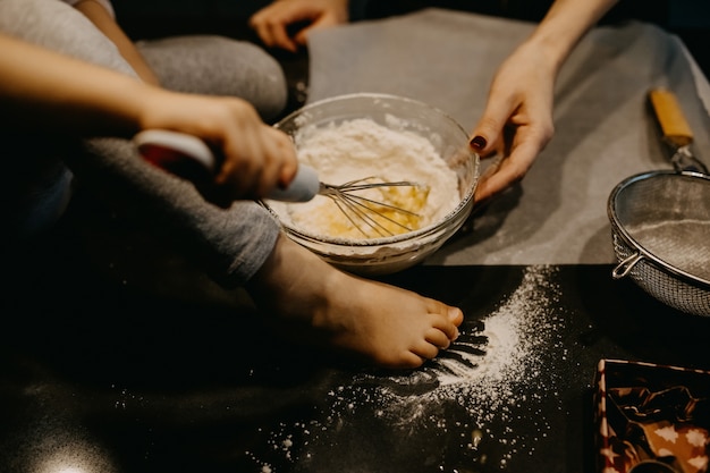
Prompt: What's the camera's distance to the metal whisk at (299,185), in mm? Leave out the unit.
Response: 601

